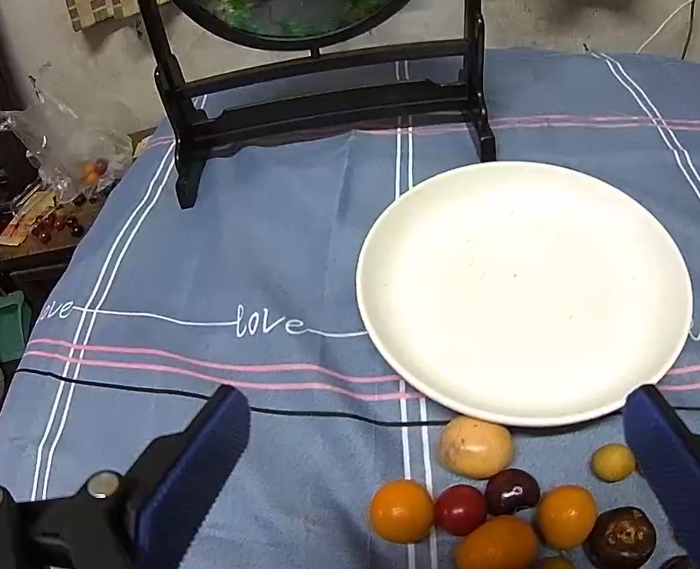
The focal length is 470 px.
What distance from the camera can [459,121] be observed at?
51.6 centimetres

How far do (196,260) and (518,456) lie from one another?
32.9cm

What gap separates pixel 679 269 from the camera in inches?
11.43

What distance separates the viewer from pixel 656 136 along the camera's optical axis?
0.419 m

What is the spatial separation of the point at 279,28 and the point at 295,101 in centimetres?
9.0

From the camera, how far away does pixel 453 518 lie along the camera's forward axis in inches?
9.12

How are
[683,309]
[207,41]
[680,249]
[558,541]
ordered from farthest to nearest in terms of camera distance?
[207,41]
[680,249]
[683,309]
[558,541]

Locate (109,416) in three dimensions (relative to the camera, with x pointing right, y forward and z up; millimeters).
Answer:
(-199, 331, -107)

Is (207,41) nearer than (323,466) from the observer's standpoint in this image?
No

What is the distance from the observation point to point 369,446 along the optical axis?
0.949 ft

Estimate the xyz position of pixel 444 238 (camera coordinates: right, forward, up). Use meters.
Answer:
(0.080, 0.387, 0.039)

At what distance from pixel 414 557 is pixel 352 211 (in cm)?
30.2

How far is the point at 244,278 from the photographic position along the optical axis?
402 mm

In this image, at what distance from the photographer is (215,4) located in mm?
400

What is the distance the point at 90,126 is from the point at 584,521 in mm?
1339

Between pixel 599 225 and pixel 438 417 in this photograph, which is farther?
pixel 599 225

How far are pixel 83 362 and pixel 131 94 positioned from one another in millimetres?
1125

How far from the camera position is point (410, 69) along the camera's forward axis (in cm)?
60.3

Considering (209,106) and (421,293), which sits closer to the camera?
(421,293)

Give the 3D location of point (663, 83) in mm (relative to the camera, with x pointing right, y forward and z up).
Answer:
(420, 485, 276)

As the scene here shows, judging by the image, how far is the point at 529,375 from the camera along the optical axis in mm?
295

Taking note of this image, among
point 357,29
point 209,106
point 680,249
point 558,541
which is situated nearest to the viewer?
point 558,541

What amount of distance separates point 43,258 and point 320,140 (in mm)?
882
